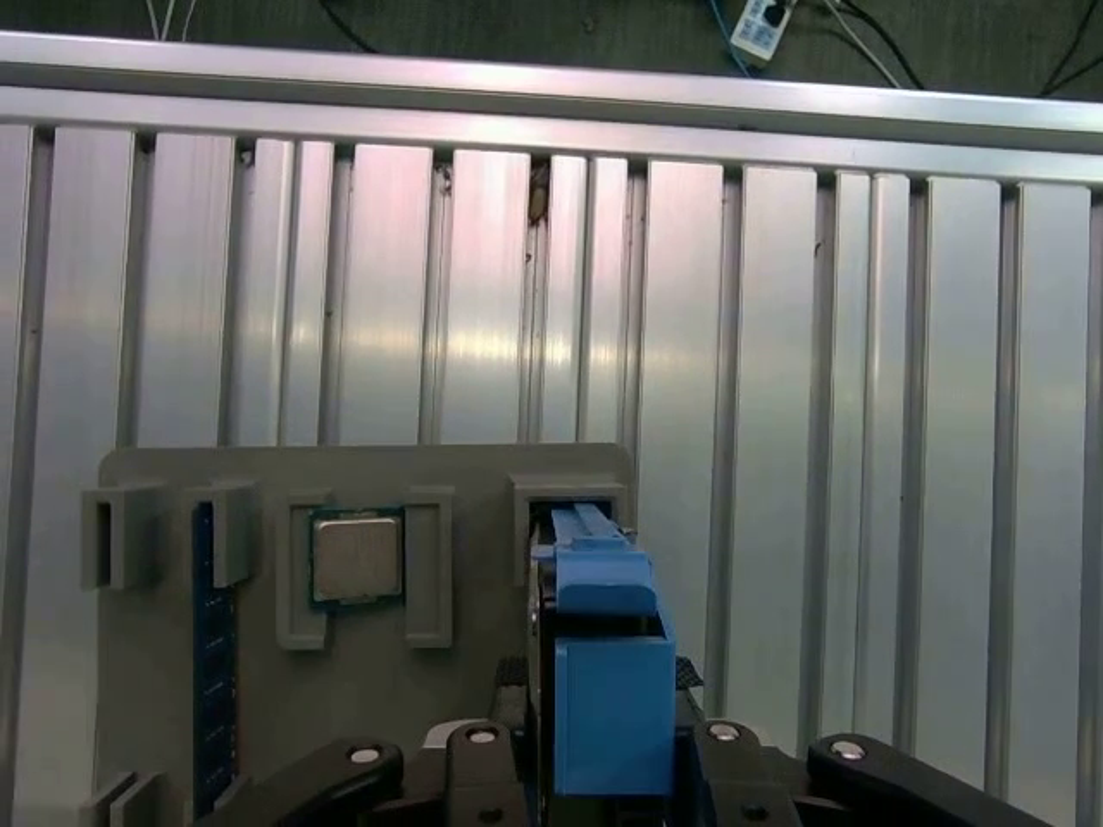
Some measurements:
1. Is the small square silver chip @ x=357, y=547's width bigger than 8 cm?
No.
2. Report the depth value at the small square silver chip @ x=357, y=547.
Roughly 255 mm.
